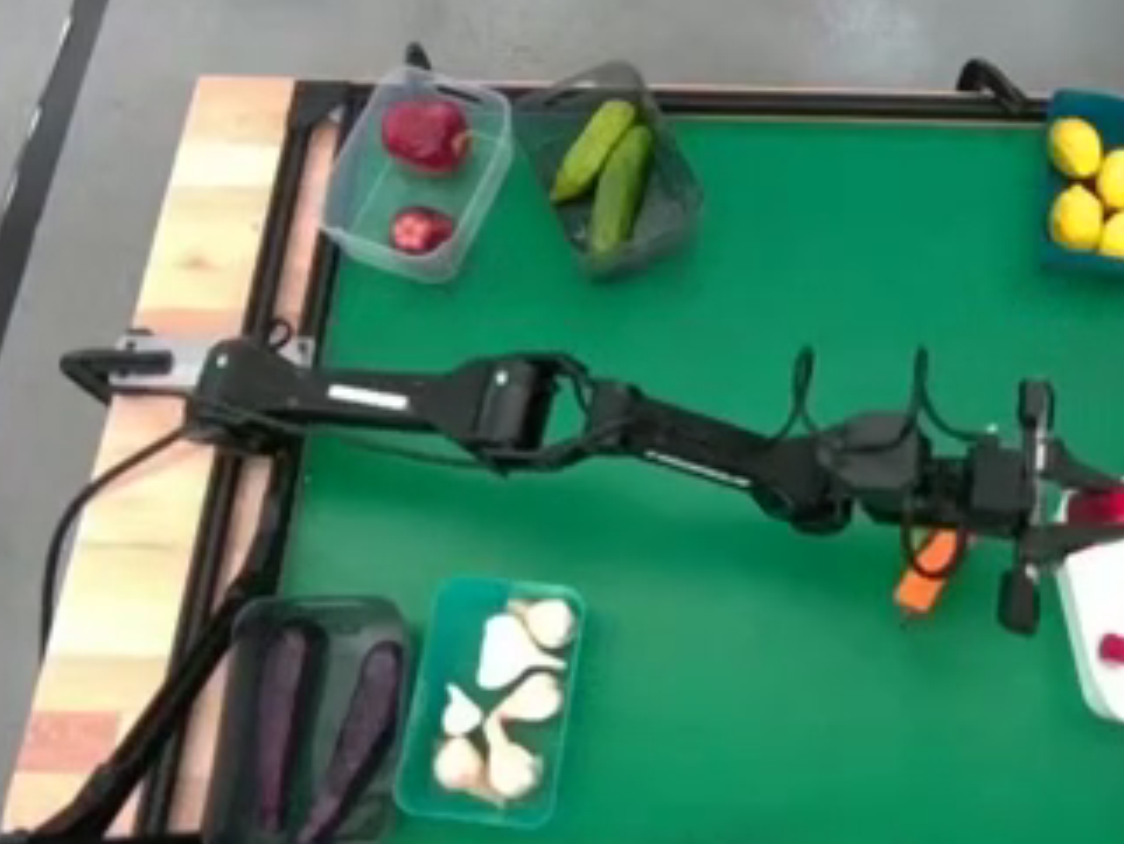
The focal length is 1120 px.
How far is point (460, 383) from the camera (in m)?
0.857
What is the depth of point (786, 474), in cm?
86.3
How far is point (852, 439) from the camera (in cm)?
79.7
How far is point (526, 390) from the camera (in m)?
0.841
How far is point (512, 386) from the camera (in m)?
0.839
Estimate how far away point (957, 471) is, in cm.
82.9
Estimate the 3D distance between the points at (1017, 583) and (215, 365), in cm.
66.3
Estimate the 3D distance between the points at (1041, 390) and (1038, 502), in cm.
8.3
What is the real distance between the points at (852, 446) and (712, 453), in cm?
11.2
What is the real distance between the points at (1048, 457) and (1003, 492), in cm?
7.6
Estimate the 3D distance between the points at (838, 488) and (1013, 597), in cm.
14.8
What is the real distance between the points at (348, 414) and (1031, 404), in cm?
52.7
